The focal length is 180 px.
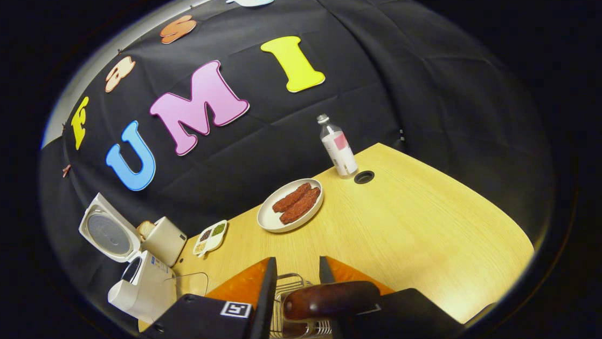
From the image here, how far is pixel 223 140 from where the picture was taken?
0.584 m

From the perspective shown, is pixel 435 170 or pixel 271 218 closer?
pixel 435 170

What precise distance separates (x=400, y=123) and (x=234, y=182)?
785 mm

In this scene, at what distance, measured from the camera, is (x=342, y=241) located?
10.59 inches

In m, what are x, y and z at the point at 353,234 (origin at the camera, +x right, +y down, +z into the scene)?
(0.093, 0.126, 0.273)

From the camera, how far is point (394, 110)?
0.665 m

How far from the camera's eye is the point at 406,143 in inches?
28.19

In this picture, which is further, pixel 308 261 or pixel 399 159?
pixel 399 159

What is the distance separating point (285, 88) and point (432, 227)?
63.0cm

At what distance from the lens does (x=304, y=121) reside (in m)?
0.622

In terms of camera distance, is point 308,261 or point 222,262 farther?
point 222,262

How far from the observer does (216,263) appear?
1.185 ft

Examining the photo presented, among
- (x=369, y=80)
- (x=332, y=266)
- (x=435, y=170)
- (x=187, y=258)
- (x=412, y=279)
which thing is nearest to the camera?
(x=332, y=266)

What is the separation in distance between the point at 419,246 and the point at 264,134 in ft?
1.931

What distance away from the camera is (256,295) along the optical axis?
7.1 centimetres

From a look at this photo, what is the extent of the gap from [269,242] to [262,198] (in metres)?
0.341

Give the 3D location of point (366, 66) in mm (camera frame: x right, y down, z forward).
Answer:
(289, -516, 589)

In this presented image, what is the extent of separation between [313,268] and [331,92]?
646mm

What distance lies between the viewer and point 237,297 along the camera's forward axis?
67 millimetres

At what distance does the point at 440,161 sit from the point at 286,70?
762mm

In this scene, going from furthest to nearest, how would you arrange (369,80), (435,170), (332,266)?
(369,80), (435,170), (332,266)

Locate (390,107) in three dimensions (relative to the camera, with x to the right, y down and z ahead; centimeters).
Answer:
(40.7, -32.6, 66.6)

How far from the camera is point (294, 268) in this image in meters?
0.257
